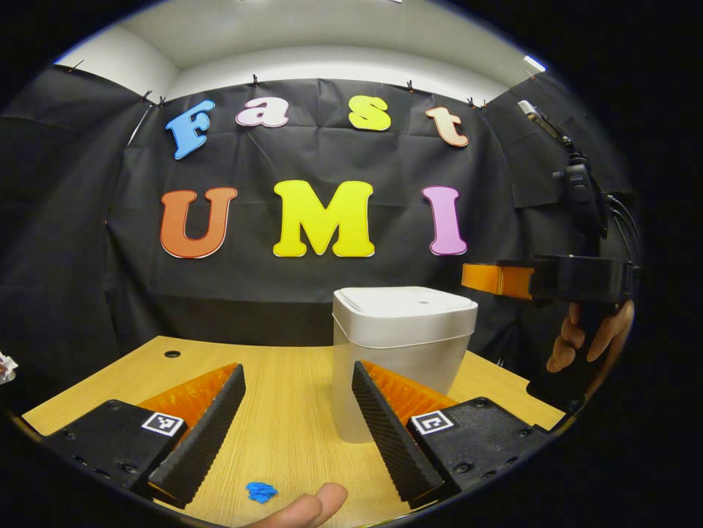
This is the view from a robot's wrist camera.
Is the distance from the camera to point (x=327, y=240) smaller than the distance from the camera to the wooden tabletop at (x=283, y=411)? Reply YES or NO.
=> NO
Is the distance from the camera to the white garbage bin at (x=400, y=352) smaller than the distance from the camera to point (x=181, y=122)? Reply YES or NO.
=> YES
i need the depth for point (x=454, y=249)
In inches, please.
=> 31.6 in
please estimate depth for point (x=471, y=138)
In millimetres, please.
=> 854 mm
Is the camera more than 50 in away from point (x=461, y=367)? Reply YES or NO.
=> NO
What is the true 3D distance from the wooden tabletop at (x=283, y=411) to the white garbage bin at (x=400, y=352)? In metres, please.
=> 0.303 m
